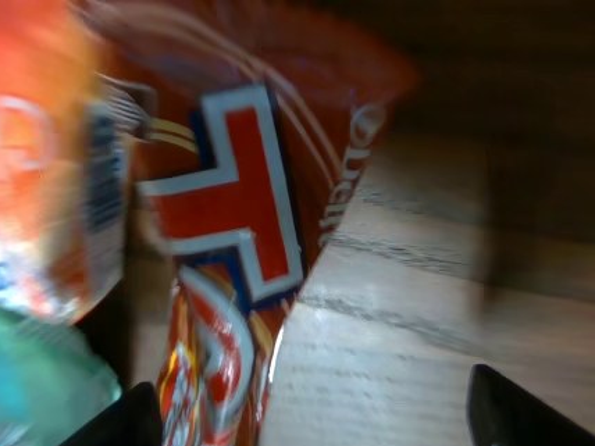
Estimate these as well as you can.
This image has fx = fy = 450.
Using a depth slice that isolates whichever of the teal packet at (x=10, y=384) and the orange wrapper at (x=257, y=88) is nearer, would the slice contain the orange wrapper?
yes
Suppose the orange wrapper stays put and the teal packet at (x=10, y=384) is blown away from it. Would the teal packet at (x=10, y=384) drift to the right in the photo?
no
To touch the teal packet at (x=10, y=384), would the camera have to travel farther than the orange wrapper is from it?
yes
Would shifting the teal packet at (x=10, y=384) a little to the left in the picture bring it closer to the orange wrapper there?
no
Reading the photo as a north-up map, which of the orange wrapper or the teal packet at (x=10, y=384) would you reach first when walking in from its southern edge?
the teal packet
